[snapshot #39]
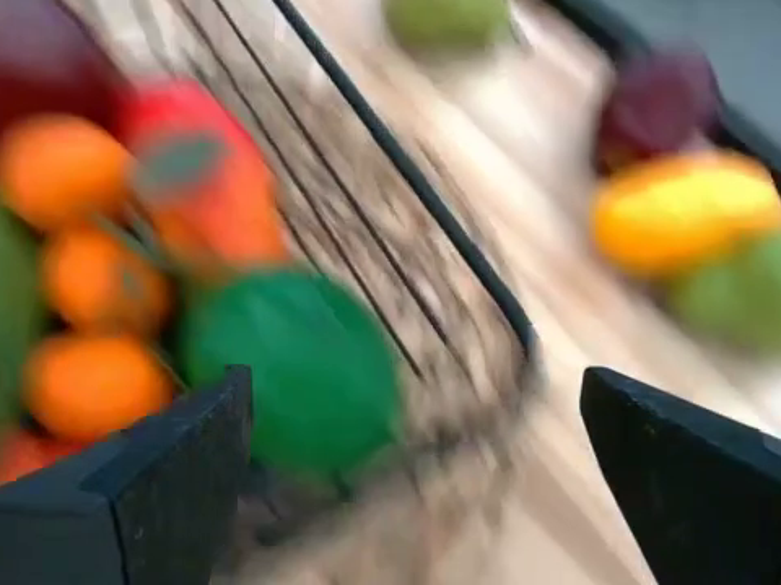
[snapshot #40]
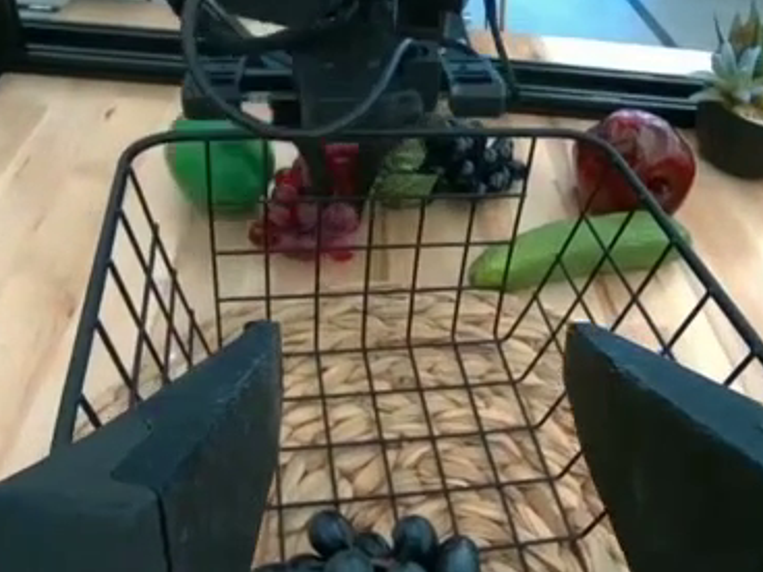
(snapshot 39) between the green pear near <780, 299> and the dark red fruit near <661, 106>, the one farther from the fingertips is the dark red fruit.
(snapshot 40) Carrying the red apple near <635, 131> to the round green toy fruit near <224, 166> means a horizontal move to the left in the frame.
